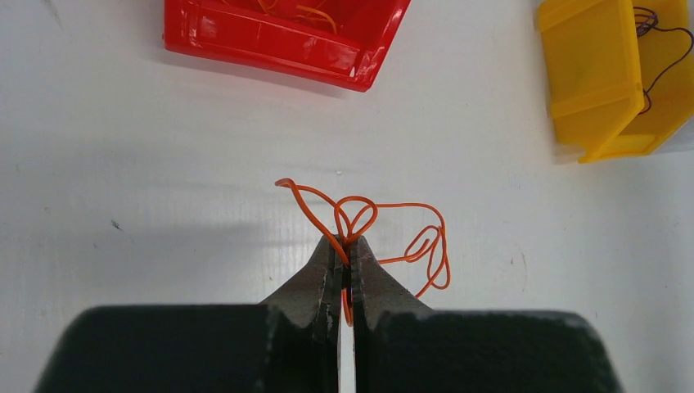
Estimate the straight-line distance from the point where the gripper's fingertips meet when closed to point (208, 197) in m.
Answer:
0.106

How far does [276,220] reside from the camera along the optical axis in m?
0.229

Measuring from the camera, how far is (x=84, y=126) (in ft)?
0.612

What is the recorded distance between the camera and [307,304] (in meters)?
0.077

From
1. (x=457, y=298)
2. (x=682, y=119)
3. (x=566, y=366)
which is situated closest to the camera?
(x=566, y=366)

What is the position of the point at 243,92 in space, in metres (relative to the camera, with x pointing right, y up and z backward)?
(-0.068, 0.070, -0.227)

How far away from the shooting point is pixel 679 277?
1.501 feet

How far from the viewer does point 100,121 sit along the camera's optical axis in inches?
7.47

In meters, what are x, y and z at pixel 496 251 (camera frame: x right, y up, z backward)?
(0.133, -0.046, -0.315)

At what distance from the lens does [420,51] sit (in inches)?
11.67

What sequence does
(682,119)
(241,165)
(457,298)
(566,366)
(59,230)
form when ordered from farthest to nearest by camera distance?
(682,119) → (457,298) → (241,165) → (59,230) → (566,366)

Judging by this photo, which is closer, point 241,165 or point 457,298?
point 241,165

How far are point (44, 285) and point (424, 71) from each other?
29.0cm

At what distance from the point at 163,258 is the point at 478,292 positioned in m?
0.244

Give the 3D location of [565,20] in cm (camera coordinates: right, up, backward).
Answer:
(22.5, 18.6, -35.7)

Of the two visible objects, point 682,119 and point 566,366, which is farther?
point 682,119

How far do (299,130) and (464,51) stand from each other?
183 mm

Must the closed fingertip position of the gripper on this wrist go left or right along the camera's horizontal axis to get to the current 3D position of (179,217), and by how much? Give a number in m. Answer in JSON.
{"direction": "left", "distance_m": 0.097}

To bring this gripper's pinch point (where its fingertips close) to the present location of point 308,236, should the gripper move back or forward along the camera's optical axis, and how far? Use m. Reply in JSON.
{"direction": "forward", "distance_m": 0.089}

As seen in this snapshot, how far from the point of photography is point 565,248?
0.358 m

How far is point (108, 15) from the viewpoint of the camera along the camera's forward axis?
195 millimetres

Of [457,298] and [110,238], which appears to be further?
[457,298]

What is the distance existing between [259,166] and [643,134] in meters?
0.402

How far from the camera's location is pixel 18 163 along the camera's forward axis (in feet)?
0.568

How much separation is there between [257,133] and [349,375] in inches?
6.94

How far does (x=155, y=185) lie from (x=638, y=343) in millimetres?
523

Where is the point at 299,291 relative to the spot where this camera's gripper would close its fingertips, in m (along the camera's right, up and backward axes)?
(-0.011, -0.004, 0.064)
